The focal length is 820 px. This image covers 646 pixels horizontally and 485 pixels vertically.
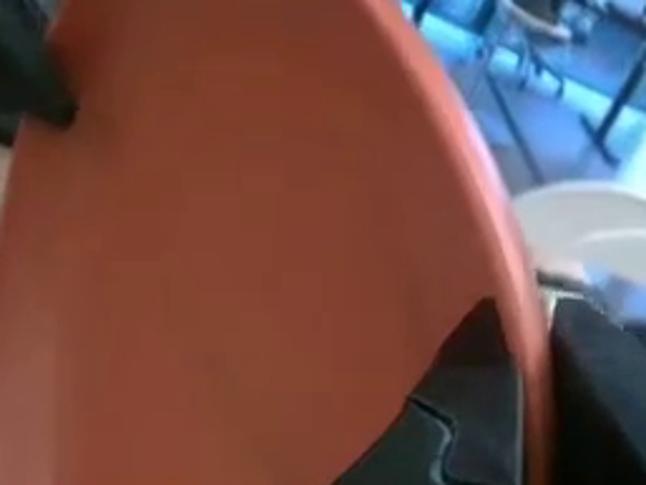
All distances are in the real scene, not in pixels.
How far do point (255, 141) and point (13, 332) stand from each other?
0.104 m

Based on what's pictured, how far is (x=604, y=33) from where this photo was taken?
4.368 metres

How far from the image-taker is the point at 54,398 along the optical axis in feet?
0.672

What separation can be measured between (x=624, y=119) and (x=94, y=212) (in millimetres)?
4572

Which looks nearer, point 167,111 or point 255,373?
point 255,373

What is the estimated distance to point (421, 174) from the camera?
11.4cm

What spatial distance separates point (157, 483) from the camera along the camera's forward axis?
170 millimetres

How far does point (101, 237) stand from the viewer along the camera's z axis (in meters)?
0.193

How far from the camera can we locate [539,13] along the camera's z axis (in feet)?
14.423

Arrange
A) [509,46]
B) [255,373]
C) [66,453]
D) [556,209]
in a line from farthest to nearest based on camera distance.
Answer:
[509,46] > [556,209] > [66,453] > [255,373]

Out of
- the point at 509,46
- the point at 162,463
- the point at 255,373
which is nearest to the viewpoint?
the point at 255,373

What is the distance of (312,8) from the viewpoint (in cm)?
12.7

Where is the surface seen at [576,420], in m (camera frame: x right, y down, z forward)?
(0.025, 0.018, 0.080)

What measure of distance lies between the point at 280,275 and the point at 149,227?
0.045 meters

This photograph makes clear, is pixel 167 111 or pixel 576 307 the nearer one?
pixel 576 307

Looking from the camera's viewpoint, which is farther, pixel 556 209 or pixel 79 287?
pixel 556 209

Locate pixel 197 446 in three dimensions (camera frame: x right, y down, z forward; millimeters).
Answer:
(-22, 37, 160)

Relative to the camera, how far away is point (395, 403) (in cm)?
12.0

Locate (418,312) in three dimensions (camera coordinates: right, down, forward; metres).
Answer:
(0.014, 0.010, 0.117)

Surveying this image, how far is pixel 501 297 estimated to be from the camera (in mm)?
90

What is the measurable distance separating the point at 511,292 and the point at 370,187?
0.128ft

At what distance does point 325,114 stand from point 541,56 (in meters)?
4.635

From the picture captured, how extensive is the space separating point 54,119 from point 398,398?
12.6 centimetres
